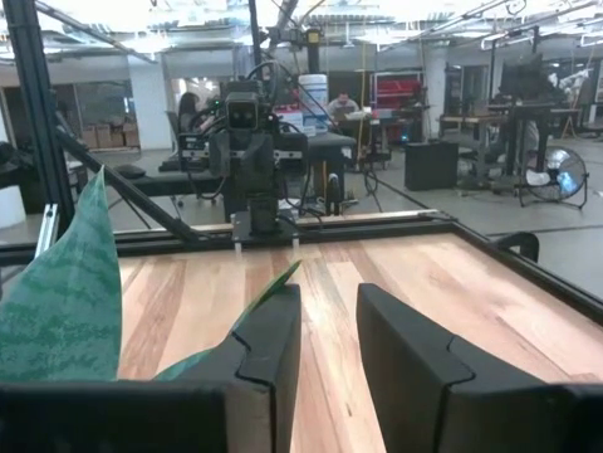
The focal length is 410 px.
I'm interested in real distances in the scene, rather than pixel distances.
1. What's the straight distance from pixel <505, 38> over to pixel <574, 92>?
approx 1.05m
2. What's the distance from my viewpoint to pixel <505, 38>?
It's 4.73m away.
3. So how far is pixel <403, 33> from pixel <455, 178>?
Straight line: 1.77m.
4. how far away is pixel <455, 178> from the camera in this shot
Its depth is about 4.80m.
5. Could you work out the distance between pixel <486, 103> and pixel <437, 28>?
My estimate is 1.03m.
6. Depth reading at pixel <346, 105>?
The camera is 4.68m from pixel <346, 105>.
